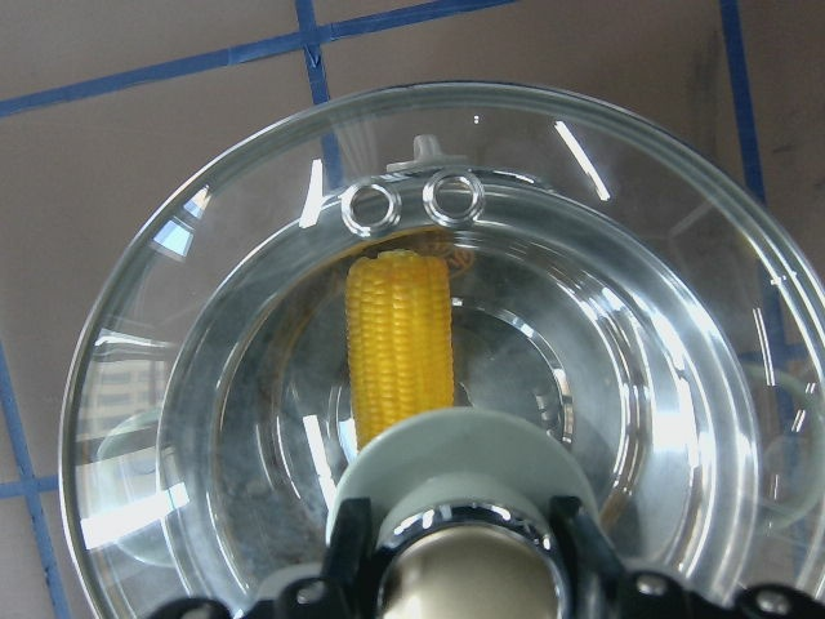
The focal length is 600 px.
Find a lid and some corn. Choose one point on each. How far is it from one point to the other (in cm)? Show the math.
Lid: pixel (640, 315), depth ≈ 23.6 cm
Corn: pixel (400, 344), depth ≈ 24.6 cm
Difference in the image plane ≈ 9.6 cm
Depth difference = 24.6 - 23.6 = 1.0 cm
Distance = √(difference in the image plane² + depth difference²) = √(9.6² + 1.0²) = 9.7 cm
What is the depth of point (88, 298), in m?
0.370
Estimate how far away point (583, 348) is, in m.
0.268
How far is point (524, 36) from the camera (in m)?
0.344
